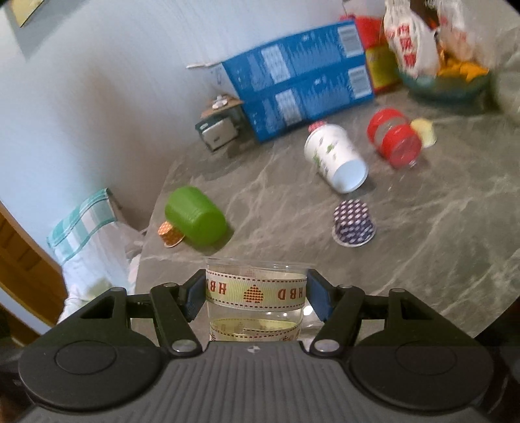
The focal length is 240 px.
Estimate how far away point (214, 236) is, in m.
0.33
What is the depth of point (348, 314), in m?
0.07
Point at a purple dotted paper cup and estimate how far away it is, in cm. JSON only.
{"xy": [353, 229], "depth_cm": 23.3}
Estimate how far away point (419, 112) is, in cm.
36.5
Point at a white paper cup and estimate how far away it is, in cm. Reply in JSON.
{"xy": [329, 149], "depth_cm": 29.0}
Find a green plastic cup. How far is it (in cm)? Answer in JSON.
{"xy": [190, 210], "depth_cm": 32.2}
